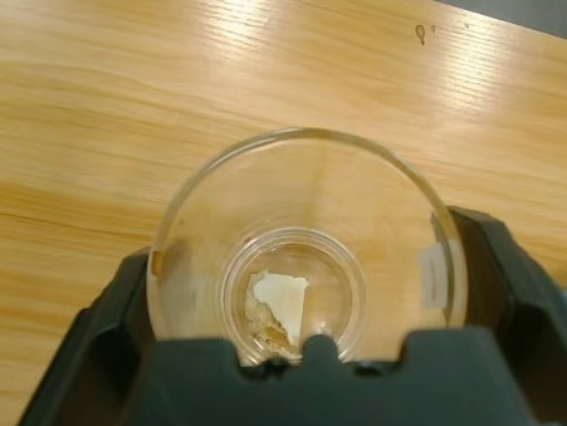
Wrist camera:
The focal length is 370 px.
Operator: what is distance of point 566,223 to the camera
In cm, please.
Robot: 18.4 centimetres.
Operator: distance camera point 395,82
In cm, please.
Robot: Looks like 20.1 centimetres.
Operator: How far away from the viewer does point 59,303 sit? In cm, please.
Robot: It's roughly 15.4 centimetres from the lens.
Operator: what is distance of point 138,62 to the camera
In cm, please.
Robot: About 19.2 centimetres.
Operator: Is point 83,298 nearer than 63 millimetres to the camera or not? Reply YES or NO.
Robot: NO.
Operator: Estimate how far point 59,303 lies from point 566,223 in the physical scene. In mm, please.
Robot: My estimate is 241 millimetres.
